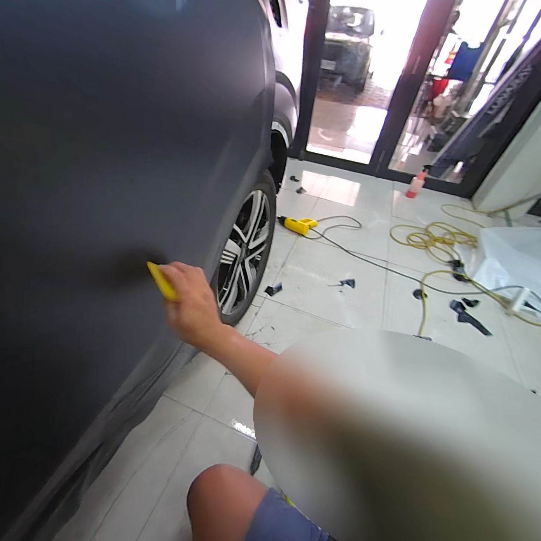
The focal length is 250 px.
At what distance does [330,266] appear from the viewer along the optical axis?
1528 millimetres

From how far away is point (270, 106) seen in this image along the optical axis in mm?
564

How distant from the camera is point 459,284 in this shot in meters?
1.492

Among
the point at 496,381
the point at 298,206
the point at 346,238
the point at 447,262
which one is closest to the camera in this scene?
the point at 496,381

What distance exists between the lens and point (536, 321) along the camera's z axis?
1.292 m

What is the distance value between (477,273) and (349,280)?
0.905 meters

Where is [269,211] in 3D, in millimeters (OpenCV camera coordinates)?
(-5, -274, 1159)

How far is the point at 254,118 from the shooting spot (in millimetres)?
519

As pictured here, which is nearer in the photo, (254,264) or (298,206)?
(254,264)

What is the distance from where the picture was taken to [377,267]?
155.1 centimetres

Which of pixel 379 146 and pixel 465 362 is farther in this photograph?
pixel 379 146

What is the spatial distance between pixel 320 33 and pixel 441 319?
8.006 ft

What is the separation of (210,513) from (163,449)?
0.447 meters

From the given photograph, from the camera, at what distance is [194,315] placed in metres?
0.375

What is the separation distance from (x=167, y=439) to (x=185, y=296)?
77.9 cm

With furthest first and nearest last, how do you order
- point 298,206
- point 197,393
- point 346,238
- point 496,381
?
point 298,206, point 346,238, point 496,381, point 197,393

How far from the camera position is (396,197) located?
7.810 feet

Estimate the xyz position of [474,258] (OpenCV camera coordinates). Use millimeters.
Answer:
(1355, -79, 1657)

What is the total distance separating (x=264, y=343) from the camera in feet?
3.730

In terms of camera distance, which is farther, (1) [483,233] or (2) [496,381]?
(1) [483,233]

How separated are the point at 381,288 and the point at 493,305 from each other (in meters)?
0.594

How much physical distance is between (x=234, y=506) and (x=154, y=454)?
0.484m

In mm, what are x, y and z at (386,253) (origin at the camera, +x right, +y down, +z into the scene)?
(820, -117, 1766)
